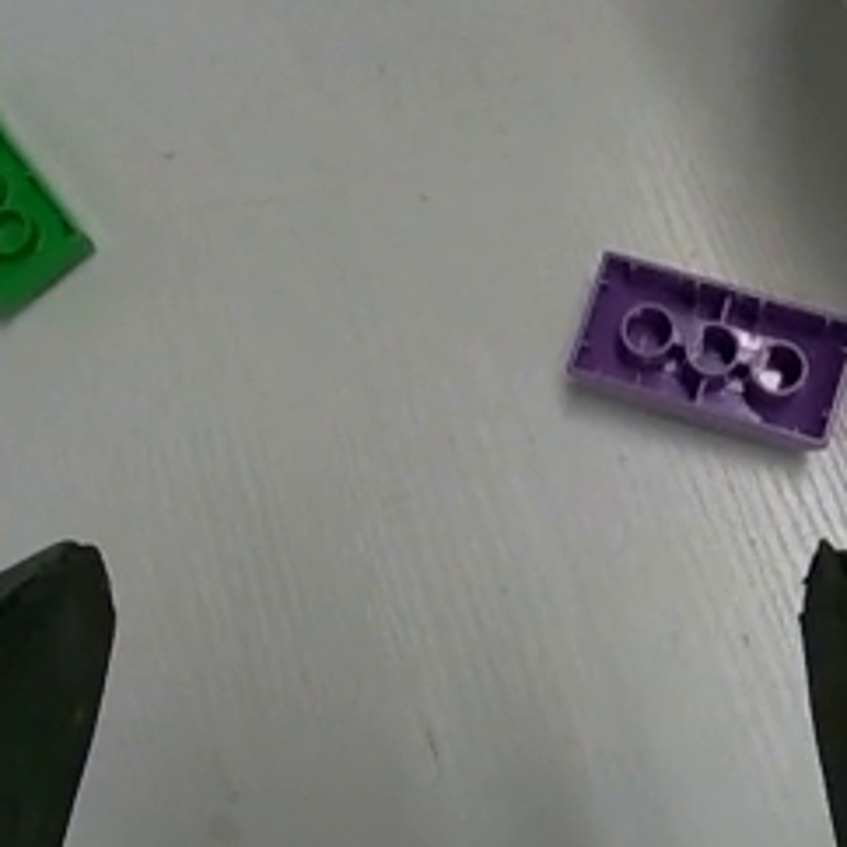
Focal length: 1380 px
> Which side of the image is free of the purple two-by-four plastic brick located at (694, 348), right or left?
Left.
> Say the purple two-by-four plastic brick located at (694, 348) is blown rightward. Does it drift toward the edge or the middle of the image?
The edge.
